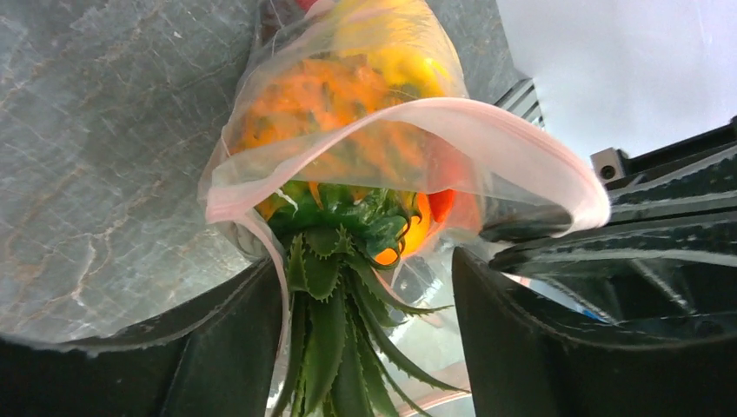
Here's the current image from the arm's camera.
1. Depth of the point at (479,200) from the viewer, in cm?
roughly 10.3 centimetres
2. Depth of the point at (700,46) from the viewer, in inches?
roughly 18.6 inches
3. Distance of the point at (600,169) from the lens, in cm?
roughly 16.0 centimetres
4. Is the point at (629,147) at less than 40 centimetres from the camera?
no
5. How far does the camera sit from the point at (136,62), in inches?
roughly 9.9 inches
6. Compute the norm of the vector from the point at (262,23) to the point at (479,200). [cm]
roughly 28.4 centimetres
